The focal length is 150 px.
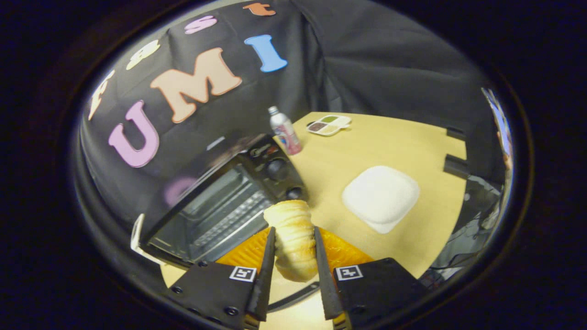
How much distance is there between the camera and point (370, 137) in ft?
1.466

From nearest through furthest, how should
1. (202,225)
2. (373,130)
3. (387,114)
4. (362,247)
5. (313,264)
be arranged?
(313,264) → (362,247) → (202,225) → (373,130) → (387,114)

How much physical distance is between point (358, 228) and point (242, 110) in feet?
2.222

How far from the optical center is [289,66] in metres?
0.616

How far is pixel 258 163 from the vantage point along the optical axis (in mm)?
199

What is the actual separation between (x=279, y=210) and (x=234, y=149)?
4.76 inches

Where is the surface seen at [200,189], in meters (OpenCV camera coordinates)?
(-0.123, 0.028, 0.163)

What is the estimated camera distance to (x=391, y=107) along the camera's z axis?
705 millimetres

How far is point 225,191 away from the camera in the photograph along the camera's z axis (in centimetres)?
38.2

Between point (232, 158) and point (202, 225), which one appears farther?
point (202, 225)

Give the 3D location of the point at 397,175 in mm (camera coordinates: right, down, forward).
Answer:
(229, 11, 287)

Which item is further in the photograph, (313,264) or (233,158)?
(233,158)

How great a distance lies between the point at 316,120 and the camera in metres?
0.705

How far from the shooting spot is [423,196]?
0.745 ft

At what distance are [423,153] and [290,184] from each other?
0.380m

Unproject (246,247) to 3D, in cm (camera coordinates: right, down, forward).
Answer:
(-4.0, 7.0, 10.1)

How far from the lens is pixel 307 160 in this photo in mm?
465

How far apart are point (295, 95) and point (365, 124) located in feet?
1.431

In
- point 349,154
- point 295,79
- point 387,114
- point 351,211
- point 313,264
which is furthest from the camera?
point 387,114

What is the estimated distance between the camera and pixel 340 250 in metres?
0.096

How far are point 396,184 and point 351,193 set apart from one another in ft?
0.342

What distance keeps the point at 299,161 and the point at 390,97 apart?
742 mm

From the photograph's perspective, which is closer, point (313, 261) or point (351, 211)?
point (313, 261)
